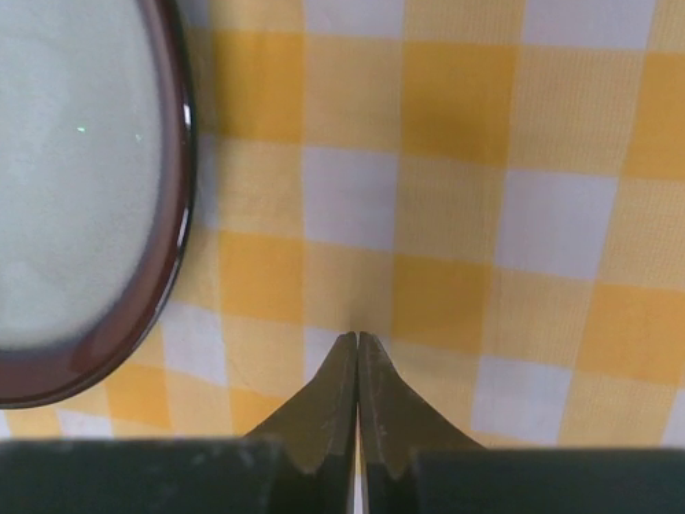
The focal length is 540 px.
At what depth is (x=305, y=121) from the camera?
135 mm

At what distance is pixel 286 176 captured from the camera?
141mm

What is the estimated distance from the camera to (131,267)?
161mm

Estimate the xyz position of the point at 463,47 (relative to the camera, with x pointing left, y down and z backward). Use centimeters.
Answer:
(-2.7, -4.7, -11.9)

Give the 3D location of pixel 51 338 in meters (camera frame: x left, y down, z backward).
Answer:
(0.097, 0.027, -0.179)

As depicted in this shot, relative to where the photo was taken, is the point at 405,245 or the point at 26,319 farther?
the point at 26,319

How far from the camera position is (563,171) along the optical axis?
121mm

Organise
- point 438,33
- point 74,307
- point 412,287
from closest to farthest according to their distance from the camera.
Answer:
point 438,33 < point 412,287 < point 74,307

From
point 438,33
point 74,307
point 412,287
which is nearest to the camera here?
point 438,33

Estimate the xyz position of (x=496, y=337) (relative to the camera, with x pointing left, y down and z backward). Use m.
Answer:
(-0.041, 0.022, -0.140)

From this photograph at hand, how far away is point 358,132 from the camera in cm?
13.3

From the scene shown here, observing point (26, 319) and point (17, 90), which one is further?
point (26, 319)

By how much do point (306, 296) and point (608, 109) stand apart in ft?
0.290

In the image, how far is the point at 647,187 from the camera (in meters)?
0.117

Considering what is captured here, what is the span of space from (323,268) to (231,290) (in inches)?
1.17

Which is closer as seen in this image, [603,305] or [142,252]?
[603,305]

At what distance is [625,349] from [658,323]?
10mm

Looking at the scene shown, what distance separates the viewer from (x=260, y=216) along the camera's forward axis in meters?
0.147

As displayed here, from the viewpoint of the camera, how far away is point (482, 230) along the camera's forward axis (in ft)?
0.431

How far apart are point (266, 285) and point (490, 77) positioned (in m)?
0.080

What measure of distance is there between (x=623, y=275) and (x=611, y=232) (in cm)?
1.1

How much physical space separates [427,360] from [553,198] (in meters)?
0.055

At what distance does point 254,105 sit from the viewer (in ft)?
0.450
